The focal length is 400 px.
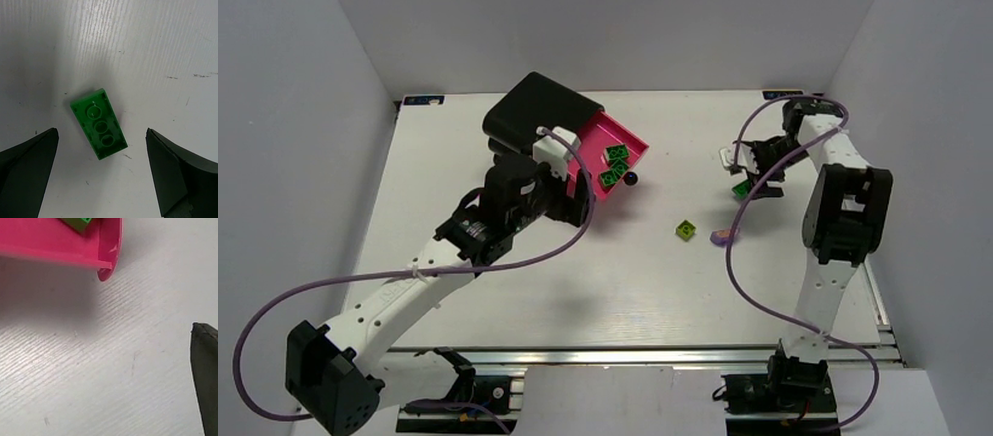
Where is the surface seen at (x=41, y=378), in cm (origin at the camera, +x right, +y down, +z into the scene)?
(-6.2, 4.6, 37.3)

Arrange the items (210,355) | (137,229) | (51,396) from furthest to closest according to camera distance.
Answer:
(137,229) → (51,396) → (210,355)

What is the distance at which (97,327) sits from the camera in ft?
1.264

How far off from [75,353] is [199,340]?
251 mm

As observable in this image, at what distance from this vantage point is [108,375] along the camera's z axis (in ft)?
1.240

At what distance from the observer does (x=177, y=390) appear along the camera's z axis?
38.0cm

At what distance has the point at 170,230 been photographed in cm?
41.0

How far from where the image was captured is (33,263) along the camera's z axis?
0.391 metres

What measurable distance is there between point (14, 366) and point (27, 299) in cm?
6.5

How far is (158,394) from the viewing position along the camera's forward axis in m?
0.378

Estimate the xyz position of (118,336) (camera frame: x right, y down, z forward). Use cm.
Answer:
(0.9, 0.8, 38.5)

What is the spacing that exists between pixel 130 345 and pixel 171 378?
1.91 inches

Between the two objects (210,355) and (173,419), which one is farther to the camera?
(173,419)

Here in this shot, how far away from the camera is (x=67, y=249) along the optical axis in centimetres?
27.7

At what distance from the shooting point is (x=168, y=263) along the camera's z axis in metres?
0.403

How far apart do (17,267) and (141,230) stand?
131 mm

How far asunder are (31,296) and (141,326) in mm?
110

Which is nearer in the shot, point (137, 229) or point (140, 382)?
point (140, 382)

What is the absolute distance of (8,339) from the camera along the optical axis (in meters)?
0.376

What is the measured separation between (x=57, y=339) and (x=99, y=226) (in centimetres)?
13.2

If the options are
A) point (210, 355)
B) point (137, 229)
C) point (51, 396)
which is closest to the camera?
point (210, 355)

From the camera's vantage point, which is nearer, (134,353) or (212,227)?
(134,353)

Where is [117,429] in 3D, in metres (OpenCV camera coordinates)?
(0.007, 0.091, 0.370)
